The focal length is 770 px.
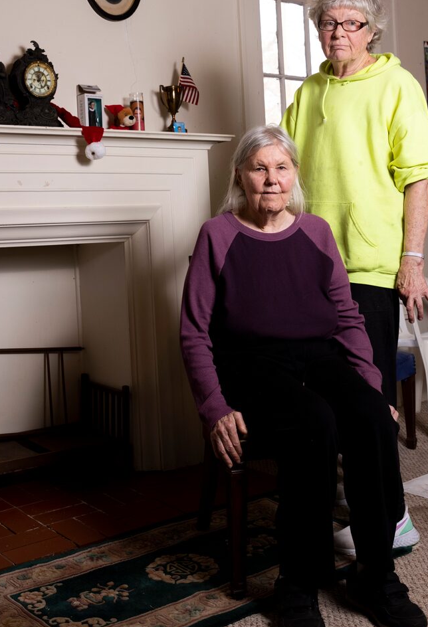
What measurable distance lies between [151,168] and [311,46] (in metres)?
1.52

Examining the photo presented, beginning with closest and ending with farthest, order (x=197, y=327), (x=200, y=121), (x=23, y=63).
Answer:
(x=197, y=327) < (x=23, y=63) < (x=200, y=121)

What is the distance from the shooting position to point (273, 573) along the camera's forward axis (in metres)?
2.18

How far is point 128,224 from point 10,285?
64 centimetres

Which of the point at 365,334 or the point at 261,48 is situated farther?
the point at 261,48

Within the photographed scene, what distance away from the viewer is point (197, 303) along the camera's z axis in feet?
6.82

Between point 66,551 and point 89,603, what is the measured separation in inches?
14.7

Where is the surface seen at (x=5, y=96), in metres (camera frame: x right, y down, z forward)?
(-0.77, -0.80, 2.82)

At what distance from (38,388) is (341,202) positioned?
1809 mm

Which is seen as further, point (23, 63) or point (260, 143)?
point (23, 63)

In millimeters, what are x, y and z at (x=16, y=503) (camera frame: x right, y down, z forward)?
(-737, 709, 2895)

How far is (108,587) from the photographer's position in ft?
7.07

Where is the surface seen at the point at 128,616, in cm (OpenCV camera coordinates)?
(-22, 77, 199)

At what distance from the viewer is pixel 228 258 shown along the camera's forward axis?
81.5 inches

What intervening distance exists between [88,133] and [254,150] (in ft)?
3.22

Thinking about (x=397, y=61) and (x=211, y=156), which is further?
(x=211, y=156)

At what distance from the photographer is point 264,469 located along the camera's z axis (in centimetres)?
322

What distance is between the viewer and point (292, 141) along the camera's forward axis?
216 cm

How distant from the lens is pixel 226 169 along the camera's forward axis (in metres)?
3.61

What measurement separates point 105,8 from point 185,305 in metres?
1.69

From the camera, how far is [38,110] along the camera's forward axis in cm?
287

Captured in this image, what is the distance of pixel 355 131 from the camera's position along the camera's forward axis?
2269 millimetres

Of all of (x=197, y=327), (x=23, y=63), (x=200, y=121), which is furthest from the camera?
(x=200, y=121)
